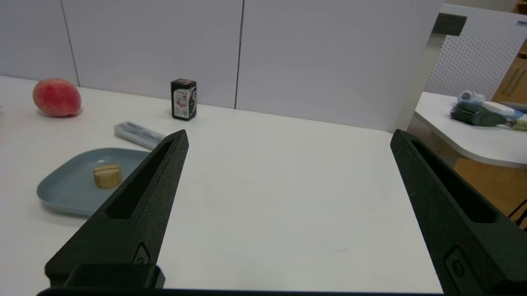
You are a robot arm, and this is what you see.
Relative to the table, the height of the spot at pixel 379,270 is 0.0 cm.
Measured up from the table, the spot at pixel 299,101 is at 4.2 cm.
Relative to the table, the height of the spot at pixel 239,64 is 11.0 cm.
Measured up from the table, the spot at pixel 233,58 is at 12.2 cm.
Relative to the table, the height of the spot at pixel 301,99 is 4.8 cm.
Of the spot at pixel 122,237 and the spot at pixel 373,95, the spot at pixel 373,95 is lower.
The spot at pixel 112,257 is 19.0 cm above the table.
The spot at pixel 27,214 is 0.0 cm above the table.
